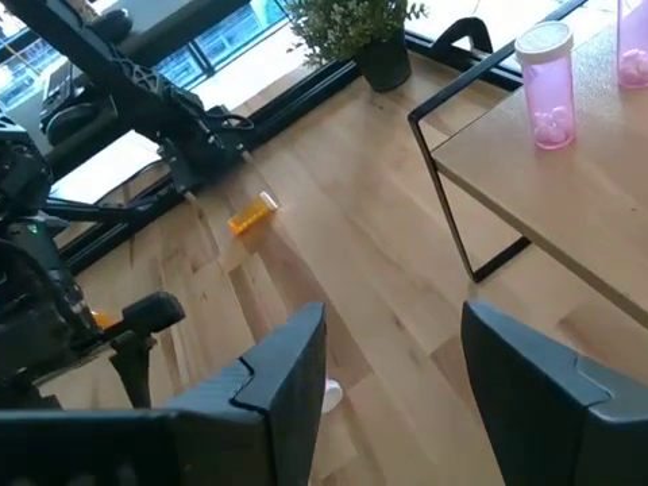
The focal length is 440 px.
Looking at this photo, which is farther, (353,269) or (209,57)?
(209,57)

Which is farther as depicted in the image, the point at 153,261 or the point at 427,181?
the point at 153,261

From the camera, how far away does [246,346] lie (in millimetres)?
458

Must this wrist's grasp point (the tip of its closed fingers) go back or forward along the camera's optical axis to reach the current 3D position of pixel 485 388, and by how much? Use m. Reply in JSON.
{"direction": "back", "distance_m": 0.019}

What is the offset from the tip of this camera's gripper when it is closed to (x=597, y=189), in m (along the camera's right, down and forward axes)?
(0.117, -0.045, 0.099)

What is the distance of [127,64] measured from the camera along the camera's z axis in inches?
23.82

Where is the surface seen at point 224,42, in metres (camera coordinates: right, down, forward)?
(-0.779, -1.591, 3.539)

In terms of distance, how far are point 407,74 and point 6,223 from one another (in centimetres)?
51.7

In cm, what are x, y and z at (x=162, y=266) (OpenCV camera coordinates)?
(-22.1, 3.3, 62.3)

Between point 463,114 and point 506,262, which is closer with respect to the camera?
point 506,262

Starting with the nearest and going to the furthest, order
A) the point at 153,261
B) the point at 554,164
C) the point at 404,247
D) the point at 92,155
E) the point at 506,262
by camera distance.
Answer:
the point at 554,164
the point at 506,262
the point at 404,247
the point at 153,261
the point at 92,155

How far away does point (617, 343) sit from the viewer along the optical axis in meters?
0.295

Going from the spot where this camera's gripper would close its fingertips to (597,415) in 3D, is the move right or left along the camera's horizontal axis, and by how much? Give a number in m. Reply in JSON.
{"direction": "right", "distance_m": 0.017}

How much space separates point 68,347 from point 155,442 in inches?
14.25

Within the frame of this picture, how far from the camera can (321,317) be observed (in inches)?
3.89

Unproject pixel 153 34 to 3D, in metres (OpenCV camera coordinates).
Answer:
(-0.341, -0.419, 0.906)

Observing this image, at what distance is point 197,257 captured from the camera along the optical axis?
23.56 inches

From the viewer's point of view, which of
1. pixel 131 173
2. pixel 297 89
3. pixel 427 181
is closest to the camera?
pixel 427 181

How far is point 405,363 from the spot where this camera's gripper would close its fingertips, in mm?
273

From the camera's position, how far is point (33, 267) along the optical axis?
335 mm

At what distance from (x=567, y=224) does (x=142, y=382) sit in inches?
13.92

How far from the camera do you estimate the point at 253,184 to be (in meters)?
0.652

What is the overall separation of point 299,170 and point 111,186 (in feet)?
1.476

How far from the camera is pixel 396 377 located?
0.359 metres

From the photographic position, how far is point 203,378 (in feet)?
1.500

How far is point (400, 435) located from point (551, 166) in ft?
0.728

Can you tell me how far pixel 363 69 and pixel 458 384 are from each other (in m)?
0.461
